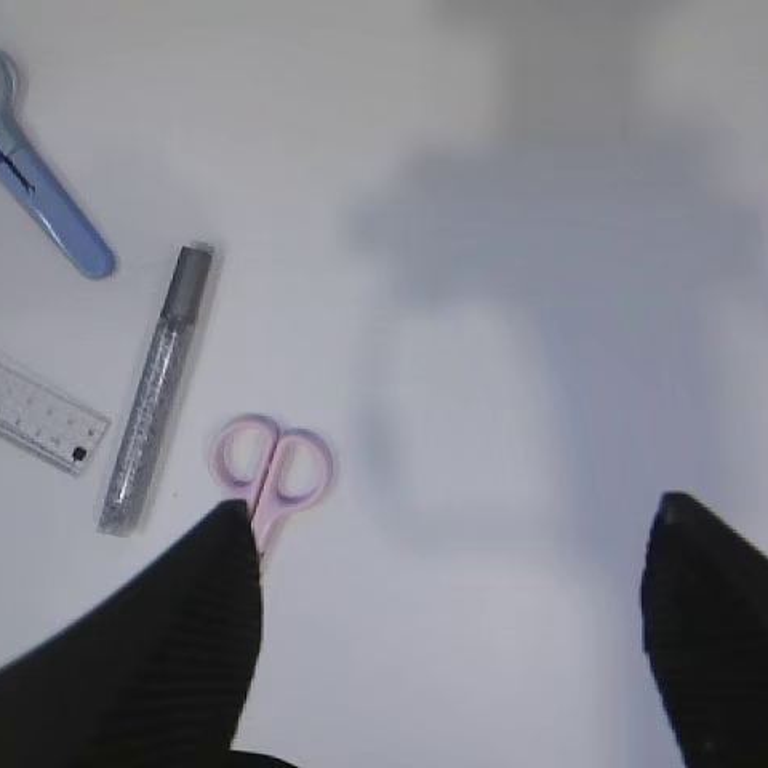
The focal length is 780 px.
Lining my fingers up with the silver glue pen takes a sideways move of 5 inches left.
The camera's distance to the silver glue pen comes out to 13 inches.
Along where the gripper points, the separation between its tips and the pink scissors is 7 inches.
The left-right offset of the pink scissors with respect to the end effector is 3 inches left.
